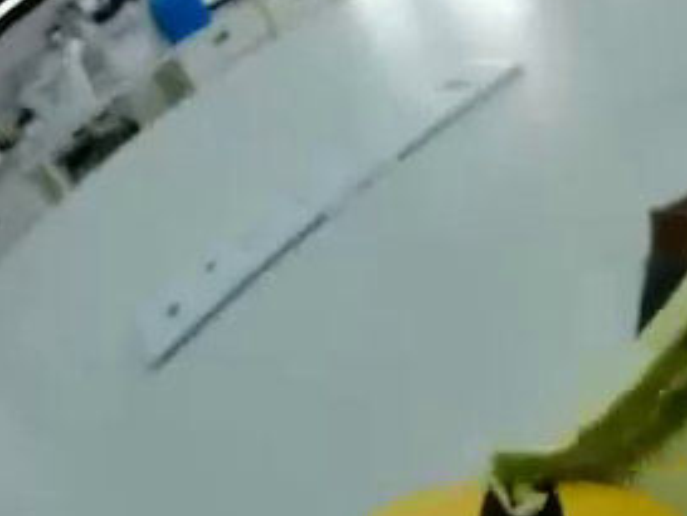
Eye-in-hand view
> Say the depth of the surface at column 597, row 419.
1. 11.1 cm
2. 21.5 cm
1
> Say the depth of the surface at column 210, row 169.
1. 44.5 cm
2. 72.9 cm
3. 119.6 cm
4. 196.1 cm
1
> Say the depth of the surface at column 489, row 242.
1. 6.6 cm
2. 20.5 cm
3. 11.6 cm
2
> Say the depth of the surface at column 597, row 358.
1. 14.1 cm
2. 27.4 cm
1
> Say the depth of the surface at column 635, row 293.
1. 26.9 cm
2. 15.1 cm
2
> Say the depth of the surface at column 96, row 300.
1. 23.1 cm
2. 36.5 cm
2
